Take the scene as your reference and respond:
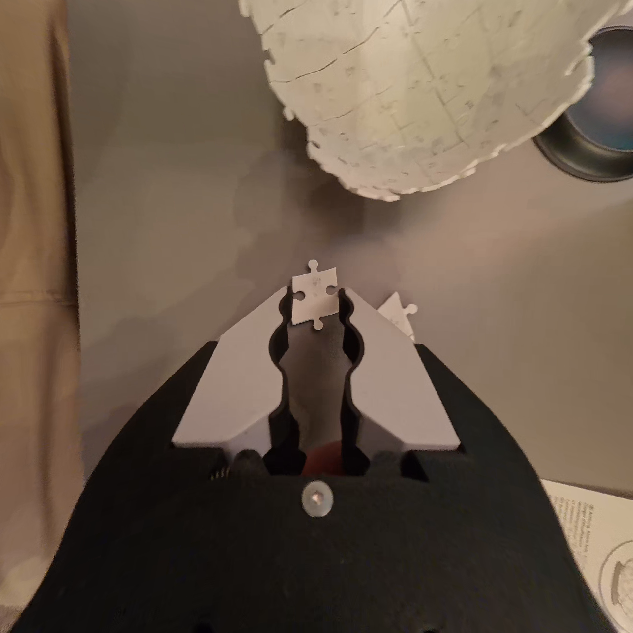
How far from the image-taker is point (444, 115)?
14.5cm

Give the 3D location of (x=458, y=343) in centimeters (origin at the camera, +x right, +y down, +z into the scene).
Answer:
(8.2, 1.6, 15.4)

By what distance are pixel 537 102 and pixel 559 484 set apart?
192 mm

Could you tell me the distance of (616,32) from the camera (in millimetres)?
148

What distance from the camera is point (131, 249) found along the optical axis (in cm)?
15.6

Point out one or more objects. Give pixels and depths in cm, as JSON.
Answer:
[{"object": "beige sleeve", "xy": [34, 239], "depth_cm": 16.7}, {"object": "printed leaflet", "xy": [599, 548], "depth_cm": 14.7}]

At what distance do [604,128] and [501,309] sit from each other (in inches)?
4.40

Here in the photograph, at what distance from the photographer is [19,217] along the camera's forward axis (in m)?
0.165

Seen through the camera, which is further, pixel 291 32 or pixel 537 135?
pixel 537 135

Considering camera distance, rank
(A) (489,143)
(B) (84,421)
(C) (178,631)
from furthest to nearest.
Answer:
1. (B) (84,421)
2. (A) (489,143)
3. (C) (178,631)

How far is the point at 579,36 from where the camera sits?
9.9cm

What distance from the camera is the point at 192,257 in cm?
15.6

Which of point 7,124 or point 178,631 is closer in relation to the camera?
point 178,631

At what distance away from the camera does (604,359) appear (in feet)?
0.501

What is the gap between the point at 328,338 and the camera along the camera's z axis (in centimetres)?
15.4

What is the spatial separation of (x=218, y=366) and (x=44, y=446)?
19.5 cm

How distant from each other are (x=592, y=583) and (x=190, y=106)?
0.355 m

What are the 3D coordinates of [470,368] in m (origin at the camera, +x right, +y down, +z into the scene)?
(0.089, 0.030, 0.153)
